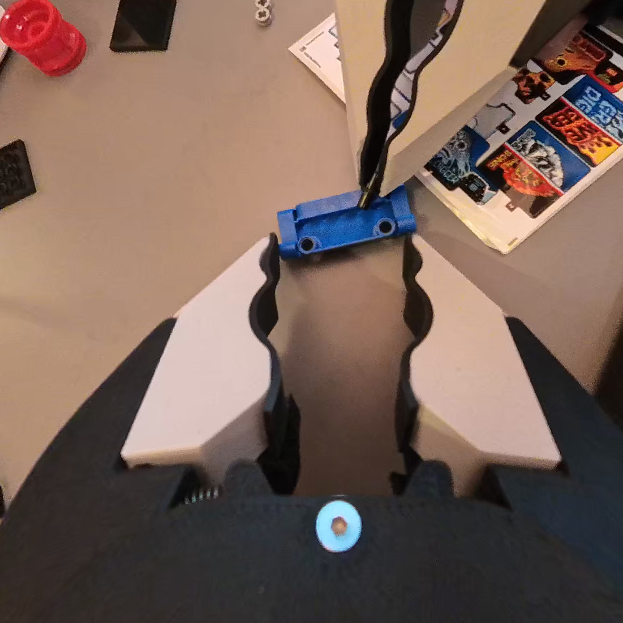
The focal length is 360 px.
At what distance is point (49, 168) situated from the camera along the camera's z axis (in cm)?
19.2

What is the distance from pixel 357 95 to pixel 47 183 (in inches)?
6.61

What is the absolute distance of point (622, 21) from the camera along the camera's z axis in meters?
0.134

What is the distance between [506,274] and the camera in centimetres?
13.8

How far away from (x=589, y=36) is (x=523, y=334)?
156 mm

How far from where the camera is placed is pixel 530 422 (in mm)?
66

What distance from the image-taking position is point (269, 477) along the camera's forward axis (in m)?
0.152

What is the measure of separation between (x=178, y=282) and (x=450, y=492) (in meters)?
0.145

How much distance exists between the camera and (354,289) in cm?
15.1

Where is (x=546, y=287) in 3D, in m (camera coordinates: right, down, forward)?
(0.094, -0.010, 0.134)

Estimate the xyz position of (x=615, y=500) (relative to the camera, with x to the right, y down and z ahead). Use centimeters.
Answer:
(4.7, 2.9, 5.5)

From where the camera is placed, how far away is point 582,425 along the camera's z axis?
0.064m

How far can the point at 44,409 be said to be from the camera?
178mm

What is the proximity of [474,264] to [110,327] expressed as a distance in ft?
0.535

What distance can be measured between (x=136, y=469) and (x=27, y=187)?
0.190 m

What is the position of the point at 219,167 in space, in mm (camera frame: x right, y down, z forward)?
(-43, -71, 171)

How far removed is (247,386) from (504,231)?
120 mm

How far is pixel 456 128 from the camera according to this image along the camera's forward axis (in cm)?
10.7
